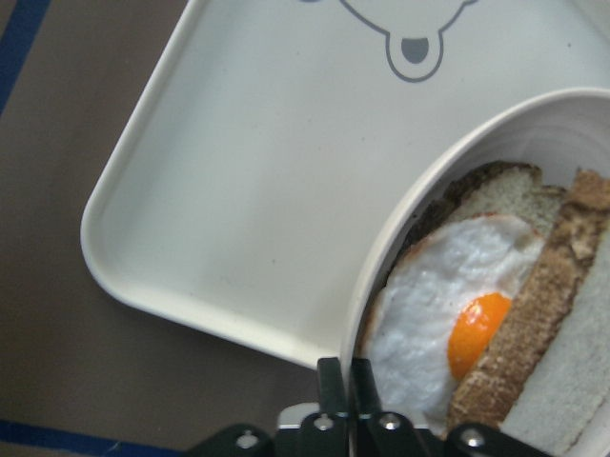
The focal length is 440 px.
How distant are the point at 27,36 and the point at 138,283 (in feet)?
0.351

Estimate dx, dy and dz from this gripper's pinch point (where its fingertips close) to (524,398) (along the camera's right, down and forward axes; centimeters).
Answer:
(6.9, 0.6, 0.4)

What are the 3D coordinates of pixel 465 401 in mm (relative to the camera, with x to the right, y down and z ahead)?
(54, 61, 153)

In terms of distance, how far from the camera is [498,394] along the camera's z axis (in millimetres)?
153

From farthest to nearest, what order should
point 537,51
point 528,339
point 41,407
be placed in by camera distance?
1. point 537,51
2. point 41,407
3. point 528,339

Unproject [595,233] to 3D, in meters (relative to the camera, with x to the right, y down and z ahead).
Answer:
(0.099, 0.002, 0.153)

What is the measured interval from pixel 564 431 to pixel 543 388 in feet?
0.102

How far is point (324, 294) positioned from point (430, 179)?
9.8 centimetres

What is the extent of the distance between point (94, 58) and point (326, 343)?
17.3cm

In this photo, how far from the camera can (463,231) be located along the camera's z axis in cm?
16.7

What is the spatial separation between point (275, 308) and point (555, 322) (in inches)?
4.89

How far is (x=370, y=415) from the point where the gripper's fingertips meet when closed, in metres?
0.043

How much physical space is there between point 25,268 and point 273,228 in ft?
0.349

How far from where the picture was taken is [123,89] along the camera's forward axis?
181 millimetres

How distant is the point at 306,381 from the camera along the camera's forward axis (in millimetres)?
241

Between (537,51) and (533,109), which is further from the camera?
(537,51)

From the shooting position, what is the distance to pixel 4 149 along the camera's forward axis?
6.69 inches

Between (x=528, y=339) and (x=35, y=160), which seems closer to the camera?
(x=528, y=339)

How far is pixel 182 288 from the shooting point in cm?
20.4

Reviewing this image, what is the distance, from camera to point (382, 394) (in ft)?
0.543

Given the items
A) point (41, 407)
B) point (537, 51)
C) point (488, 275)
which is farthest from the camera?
point (537, 51)

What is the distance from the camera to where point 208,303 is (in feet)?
0.686

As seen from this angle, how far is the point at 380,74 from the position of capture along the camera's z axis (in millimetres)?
220

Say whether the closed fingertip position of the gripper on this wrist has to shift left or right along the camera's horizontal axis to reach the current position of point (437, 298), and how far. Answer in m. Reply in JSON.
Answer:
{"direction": "right", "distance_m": 0.036}

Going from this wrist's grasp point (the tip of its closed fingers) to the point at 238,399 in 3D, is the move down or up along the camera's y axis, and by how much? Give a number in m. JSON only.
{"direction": "down", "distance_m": 0.030}

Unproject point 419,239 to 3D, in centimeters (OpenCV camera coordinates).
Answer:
(4.1, 0.4, 16.5)
